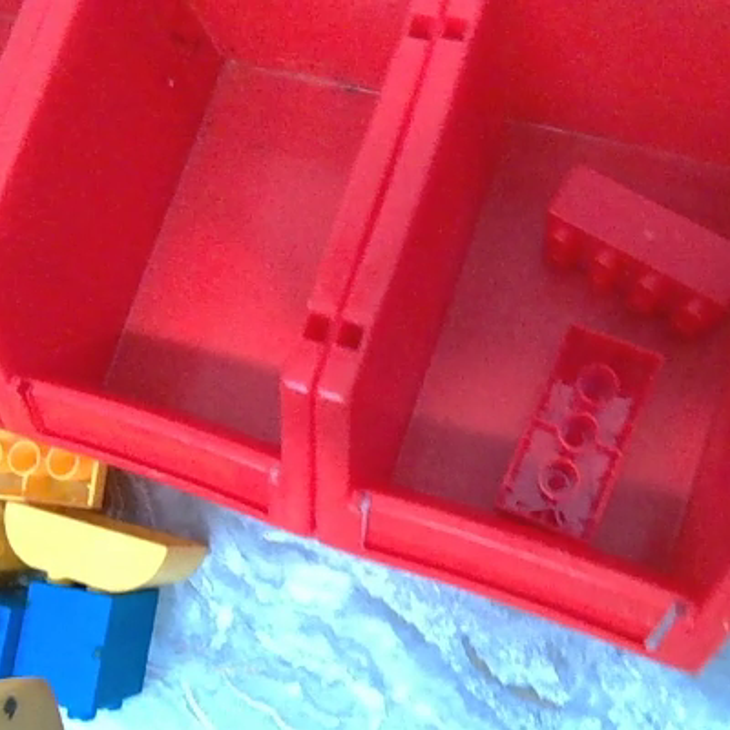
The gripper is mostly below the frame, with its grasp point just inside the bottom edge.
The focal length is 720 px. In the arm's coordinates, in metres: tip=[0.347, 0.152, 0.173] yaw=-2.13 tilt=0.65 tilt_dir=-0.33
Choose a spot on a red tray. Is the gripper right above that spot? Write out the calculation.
Red tray: pixel (511, 566)
Spot straight below the gripper: (489, 626)
Offset right in the picture ≈ 0.010 m
Offset up in the picture ≈ 0.019 m
Picture right, in the arm's axes = (cos(yaw), sin(yaw)) = (cos(-2.13), sin(-2.13)) = (-0.531, -0.848)
Picture up, in the arm's axes = (-sin(yaw), cos(yaw)) = (0.848, -0.531)
Move = offset right × picture right + offset up × picture up = 0.010 × (-0.531, -0.848) + 0.019 × (0.848, -0.531) = (0.011, -0.019) m
Target = tip + move = (0.347, 0.152) + (0.011, -0.019) = (0.358, 0.133) m
Length of the move = √(0.011² + (-0.019)²) = 0.022 m
Lined up (within 0.02 m)? 0.022 ≥ 0.02, so no
